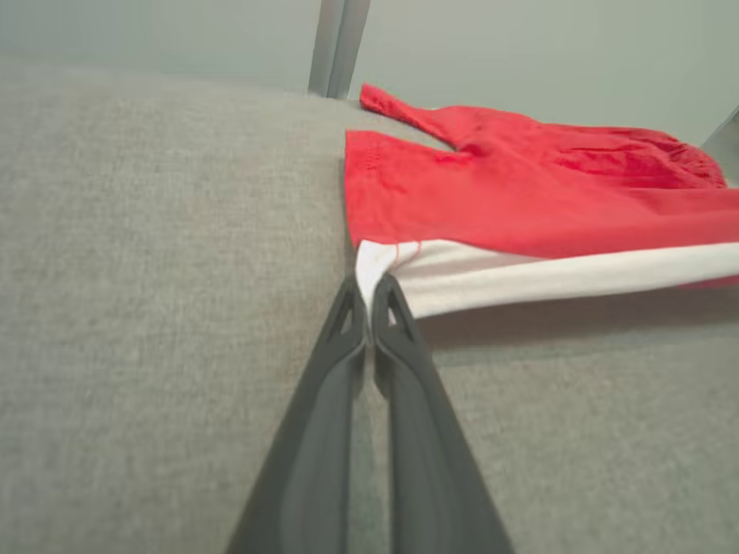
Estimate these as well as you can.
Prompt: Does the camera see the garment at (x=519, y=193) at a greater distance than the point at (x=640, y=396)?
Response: Yep.

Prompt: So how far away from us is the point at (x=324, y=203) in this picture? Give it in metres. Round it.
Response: About 0.18 metres.

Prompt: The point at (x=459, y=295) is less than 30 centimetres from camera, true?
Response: Yep.

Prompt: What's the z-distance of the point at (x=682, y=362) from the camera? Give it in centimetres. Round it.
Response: About 17 centimetres.

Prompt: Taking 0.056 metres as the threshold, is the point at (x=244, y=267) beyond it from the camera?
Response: Yep.

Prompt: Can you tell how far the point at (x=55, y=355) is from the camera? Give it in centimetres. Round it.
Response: About 10 centimetres.

